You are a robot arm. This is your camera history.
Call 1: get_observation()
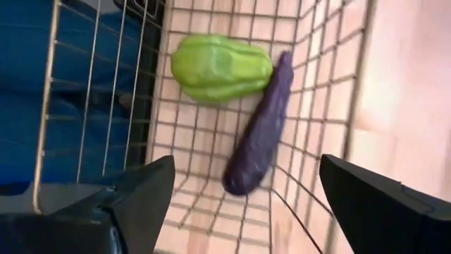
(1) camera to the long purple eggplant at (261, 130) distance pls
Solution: 23.2 centimetres
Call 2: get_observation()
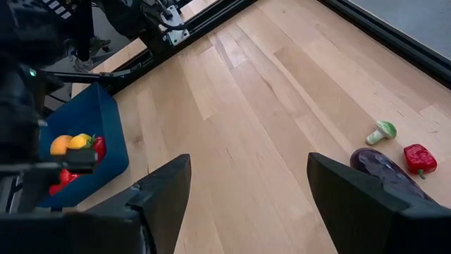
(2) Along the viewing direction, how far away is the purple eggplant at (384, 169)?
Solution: 26.3 centimetres
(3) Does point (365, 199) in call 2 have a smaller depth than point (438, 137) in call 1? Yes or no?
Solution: yes
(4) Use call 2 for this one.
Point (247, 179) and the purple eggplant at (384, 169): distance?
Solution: 18.4 centimetres
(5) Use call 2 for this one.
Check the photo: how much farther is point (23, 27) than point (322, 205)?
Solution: 18.2 centimetres
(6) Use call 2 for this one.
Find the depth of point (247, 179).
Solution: 36.4 centimetres
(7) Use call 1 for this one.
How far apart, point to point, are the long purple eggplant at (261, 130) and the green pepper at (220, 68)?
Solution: 7.4 centimetres
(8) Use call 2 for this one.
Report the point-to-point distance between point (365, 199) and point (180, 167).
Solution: 6.3 centimetres
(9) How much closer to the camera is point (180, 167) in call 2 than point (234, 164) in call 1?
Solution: 14.8 centimetres
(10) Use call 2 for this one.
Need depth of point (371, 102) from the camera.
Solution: 34.2 centimetres
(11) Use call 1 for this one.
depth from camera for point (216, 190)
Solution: 28.0 centimetres
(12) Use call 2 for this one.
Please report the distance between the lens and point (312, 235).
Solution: 29.3 centimetres
